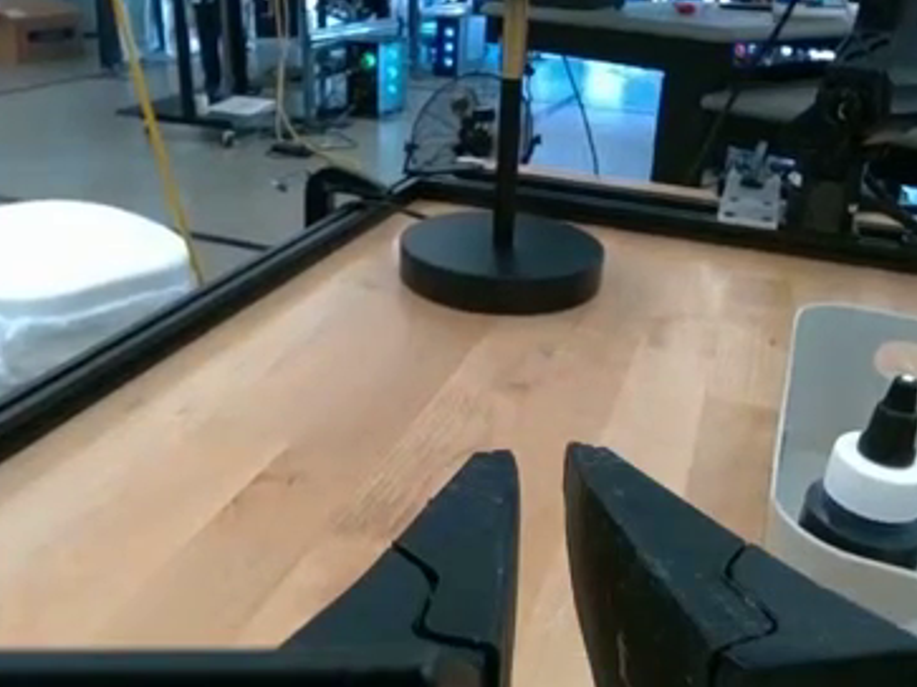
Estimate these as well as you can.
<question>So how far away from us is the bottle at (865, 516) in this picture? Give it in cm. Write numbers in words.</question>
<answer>Twenty-three centimetres</answer>
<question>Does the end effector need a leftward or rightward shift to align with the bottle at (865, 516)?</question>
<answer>Right</answer>
